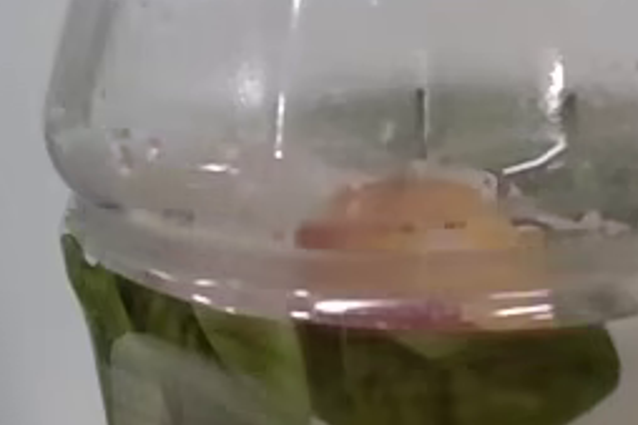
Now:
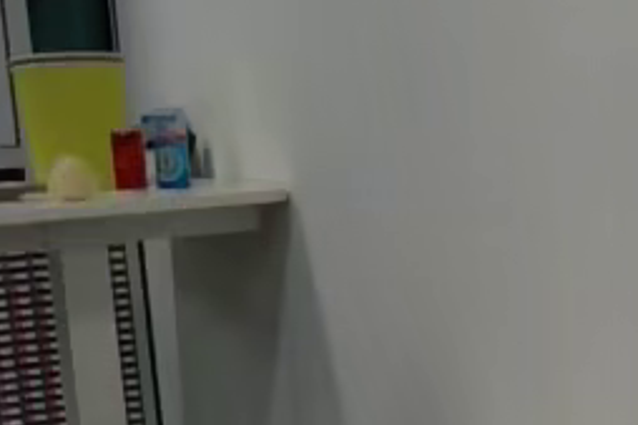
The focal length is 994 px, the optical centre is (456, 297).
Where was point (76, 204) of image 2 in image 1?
out of view
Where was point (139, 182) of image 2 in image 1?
out of view
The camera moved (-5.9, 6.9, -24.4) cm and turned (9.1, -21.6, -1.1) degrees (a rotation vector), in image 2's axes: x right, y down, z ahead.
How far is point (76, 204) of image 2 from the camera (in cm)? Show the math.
In image 1: out of view, so can't triangulate
Depth: about 142.9 cm
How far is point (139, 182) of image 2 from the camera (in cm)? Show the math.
In image 1: out of view, so can't triangulate
Depth: about 159.7 cm
